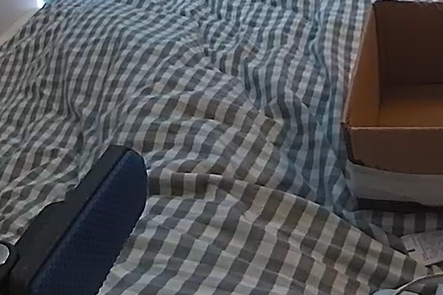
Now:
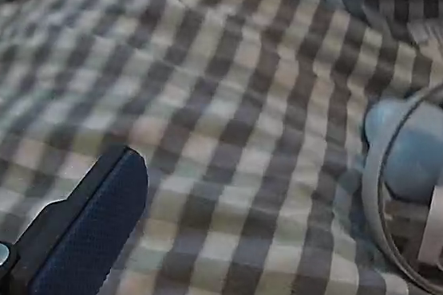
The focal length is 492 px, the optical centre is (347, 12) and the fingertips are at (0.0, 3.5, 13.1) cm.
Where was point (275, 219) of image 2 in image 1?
out of view
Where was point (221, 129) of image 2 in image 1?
out of view
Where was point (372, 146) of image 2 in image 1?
out of view
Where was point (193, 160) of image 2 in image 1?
out of view
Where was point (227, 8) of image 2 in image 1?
[277, 224]
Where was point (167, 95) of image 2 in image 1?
[244, 280]
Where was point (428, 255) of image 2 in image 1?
out of view
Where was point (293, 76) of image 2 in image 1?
[322, 272]
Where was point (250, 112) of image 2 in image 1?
[296, 293]
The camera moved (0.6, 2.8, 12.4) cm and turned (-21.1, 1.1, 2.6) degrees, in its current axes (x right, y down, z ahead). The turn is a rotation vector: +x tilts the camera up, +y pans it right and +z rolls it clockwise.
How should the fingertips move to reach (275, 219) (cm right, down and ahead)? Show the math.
In image 1: out of view, so can't triangulate
Depth by eye ≈ 14.2 cm
Right of the camera ≈ -2.2 cm
Down from the camera ≈ 6.4 cm
Offset = (right, down, depth) − fingertips = (-2.2, 6.4, 14.2) − (0.0, 3.5, 13.1) = (-2.2, 2.9, 1.1) cm
Is that point where the fingertips would close? no
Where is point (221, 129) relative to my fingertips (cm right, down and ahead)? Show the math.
In image 1: out of view, so can't triangulate
Depth by eye ≈ 16.7 cm
Right of the camera ≈ -4.5 cm
Down from the camera ≈ 4.1 cm
Offset = (right, down, depth) − fingertips = (-4.5, 4.1, 16.7) − (0.0, 3.5, 13.1) = (-4.5, 0.6, 3.6) cm
Is that point where the fingertips would close? no
